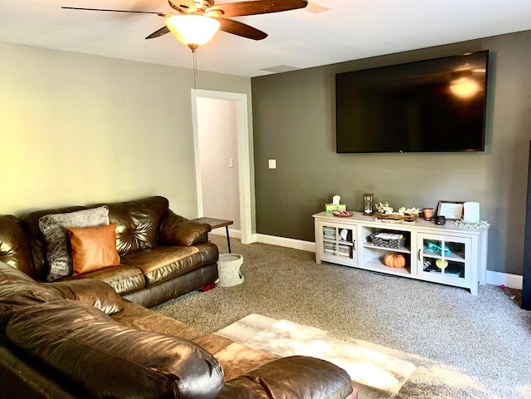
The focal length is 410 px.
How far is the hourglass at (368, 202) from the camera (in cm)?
465.2
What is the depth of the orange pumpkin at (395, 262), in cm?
430.5
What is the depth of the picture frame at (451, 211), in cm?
414.1
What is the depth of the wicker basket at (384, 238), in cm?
425.0
